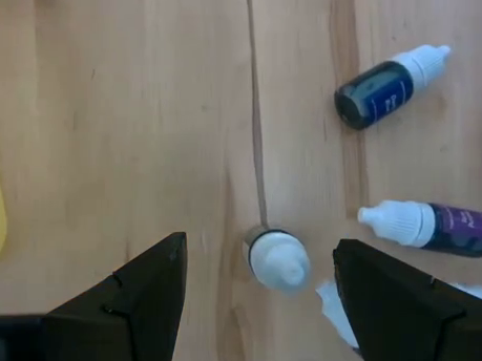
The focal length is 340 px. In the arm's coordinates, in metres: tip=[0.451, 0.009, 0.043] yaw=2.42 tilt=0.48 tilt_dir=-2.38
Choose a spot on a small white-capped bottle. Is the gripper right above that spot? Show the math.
Small white-capped bottle: pixel (274, 251)
Going straight down, the gripper lands at: (265, 249)
Offset right in the image ≈ 0.001 m
Offset up in the image ≈ 0.000 m
Image right, in the arm's axes = (cos(yaw), sin(yaw)) = (cos(2.42), sin(2.42)) = (-0.751, 0.661)
Image up, in the arm's axes = (-sin(yaw), cos(yaw)) = (-0.661, -0.751)
Move = offset right · image right + offset up · image up = 0.001 · (-0.751, 0.661) + 0.000 · (-0.661, -0.751) = (-0.001, 0.001) m
New position = tip + move = (0.451, 0.009) + (-0.001, 0.001) = (0.450, 0.010) m
Length of the move = √((-0.001)² + 0.001²) = 0.001 m
Lined up (within 0.02 m)? 0.001 < 0.02, so yes
